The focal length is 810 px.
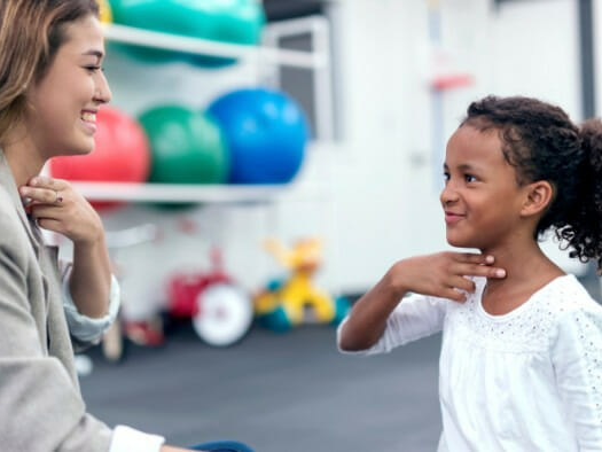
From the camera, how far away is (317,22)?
5.05 metres

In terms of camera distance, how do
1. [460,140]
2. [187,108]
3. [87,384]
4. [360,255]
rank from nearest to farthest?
1. [460,140]
2. [87,384]
3. [187,108]
4. [360,255]

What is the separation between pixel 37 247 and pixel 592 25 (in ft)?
20.5

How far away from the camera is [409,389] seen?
9.72 ft

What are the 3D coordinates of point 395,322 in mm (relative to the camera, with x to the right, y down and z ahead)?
(133, 138, 1158)

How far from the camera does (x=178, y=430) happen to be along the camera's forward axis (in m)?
2.44

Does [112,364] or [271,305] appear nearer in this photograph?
[112,364]

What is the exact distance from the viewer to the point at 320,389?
3.00 meters

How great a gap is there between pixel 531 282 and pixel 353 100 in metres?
4.81

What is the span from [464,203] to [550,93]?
5.89 metres

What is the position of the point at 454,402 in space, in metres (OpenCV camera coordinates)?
(0.19, 0.22, 1.03)

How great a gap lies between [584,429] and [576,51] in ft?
19.8

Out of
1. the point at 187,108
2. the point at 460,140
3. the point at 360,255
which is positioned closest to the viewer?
the point at 460,140

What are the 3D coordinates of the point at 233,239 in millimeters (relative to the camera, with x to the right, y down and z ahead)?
(-409, 80, 4899)

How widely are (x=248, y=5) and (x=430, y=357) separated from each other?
1.91 metres

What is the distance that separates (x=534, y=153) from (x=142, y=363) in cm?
295

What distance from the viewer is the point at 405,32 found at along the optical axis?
6201 millimetres

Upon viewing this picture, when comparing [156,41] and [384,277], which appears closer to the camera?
[384,277]

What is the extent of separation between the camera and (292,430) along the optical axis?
2.41m

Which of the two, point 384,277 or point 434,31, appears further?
point 434,31

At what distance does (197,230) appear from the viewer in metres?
4.68

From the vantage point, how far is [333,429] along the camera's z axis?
7.90 feet

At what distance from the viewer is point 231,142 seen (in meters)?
4.05
